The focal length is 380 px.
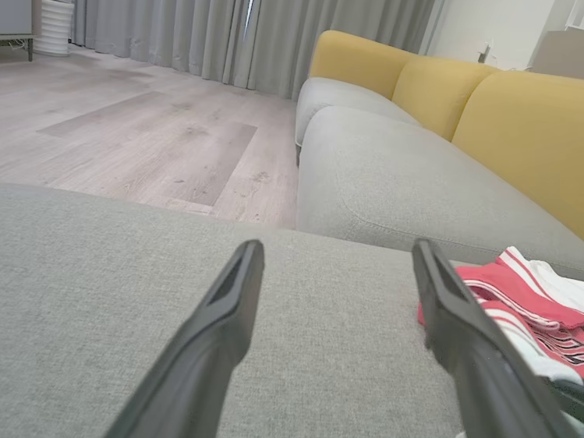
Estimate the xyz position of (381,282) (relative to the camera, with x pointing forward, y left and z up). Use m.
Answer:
(0.342, -0.082, -0.058)

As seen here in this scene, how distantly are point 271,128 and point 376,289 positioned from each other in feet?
6.86

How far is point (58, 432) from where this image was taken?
6.96 inches

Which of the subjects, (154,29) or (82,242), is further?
(154,29)

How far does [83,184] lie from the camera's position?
1.18 m

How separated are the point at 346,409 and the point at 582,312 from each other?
0.868 ft

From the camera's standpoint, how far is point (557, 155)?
91.7cm

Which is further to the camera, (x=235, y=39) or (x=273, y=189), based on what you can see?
(x=235, y=39)

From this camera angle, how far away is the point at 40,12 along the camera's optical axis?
93.11 inches

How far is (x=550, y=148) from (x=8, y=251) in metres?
1.13

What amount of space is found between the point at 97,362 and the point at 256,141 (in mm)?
1847

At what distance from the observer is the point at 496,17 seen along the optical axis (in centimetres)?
200.3

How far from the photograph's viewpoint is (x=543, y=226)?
703 mm

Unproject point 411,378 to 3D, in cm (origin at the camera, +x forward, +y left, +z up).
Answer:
(23.6, -7.7, -10.3)

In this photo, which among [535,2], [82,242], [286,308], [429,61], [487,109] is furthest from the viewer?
[429,61]

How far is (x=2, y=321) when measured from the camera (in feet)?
0.75

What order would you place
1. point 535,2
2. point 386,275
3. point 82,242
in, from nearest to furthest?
point 82,242, point 386,275, point 535,2

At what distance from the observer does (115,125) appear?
1.73 m

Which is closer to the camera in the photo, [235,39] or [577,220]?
[577,220]

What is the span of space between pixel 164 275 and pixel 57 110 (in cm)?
176.8

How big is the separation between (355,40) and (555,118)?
1.89 meters

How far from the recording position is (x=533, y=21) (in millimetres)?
1653

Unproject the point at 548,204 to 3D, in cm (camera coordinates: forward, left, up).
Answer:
(90.4, -65.6, 3.7)
